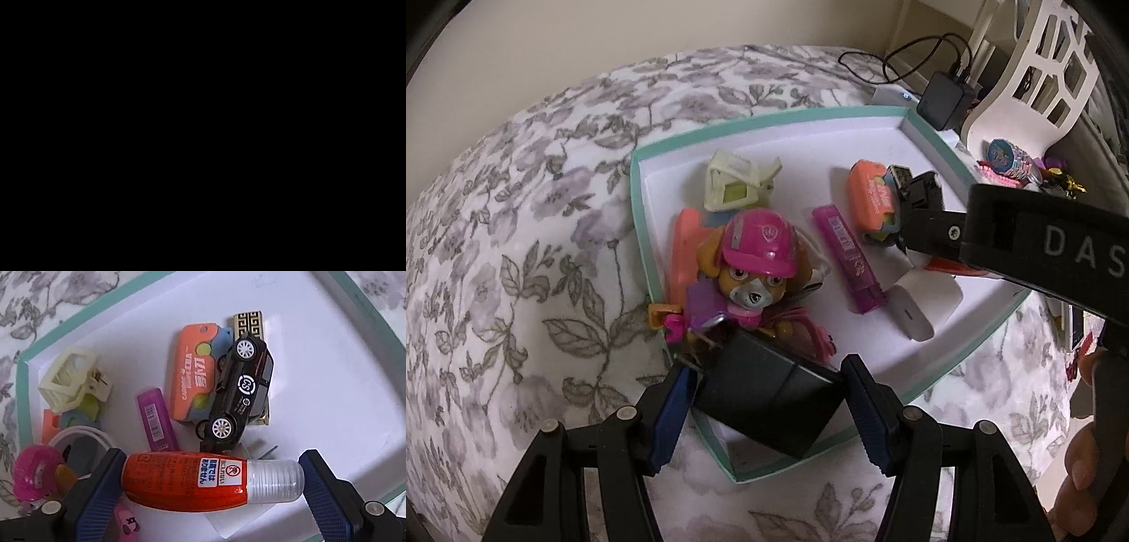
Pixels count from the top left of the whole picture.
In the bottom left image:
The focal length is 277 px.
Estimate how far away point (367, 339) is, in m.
0.182
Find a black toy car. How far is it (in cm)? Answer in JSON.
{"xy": [241, 389], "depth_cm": 14.3}
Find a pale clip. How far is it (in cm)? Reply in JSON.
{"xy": [70, 384], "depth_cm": 18.9}
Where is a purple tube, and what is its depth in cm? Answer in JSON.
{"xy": [156, 420], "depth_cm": 18.7}
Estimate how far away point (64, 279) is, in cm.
30.2
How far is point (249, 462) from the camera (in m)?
0.108
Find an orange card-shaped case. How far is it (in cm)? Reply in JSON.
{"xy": [196, 375], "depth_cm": 18.1}
